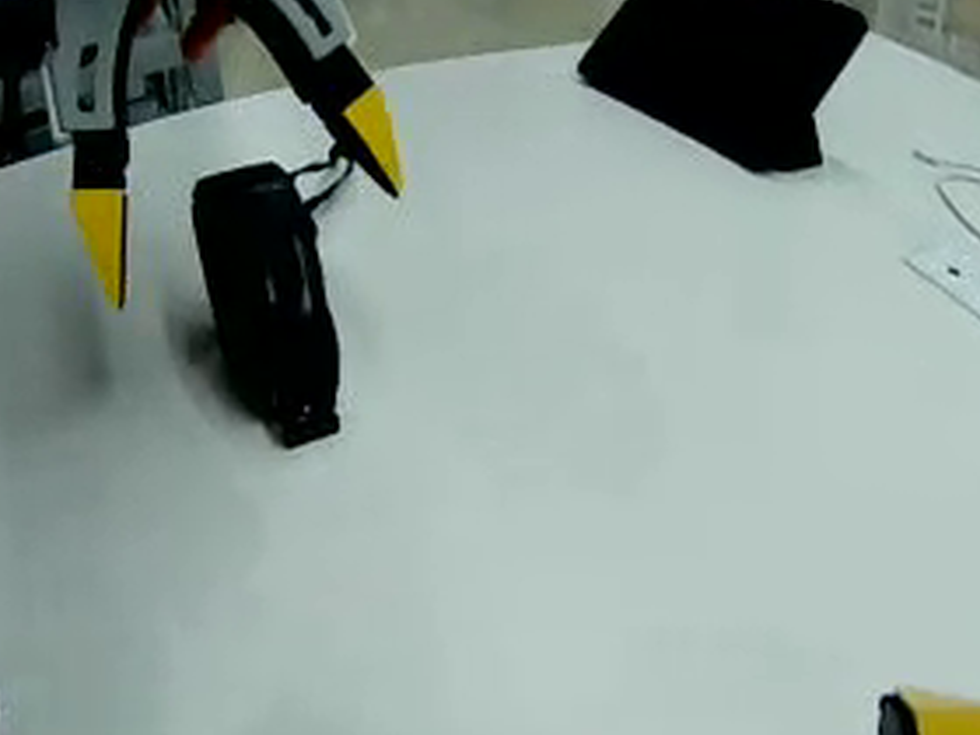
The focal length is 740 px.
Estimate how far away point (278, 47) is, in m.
0.279
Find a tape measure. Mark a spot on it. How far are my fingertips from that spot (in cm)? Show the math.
Where the fingertips would meet: at (436, 694), depth ≈ 12.5 cm
Tape measure: at (274, 292), depth ≈ 27.4 cm
Ahead = object depth - fingertip depth = 27.4 - 12.5 = 14.9 cm
Right of the fingertips ≈ -5.6 cm
Down from the fingertips ≈ -8.5 cm
Straight-line distance = √(ahead² + right² + down²) = √(14.9² + (-5.6)² + (-8.5)²) = 18.0 cm
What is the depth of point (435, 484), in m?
0.274
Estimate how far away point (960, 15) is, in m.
4.076
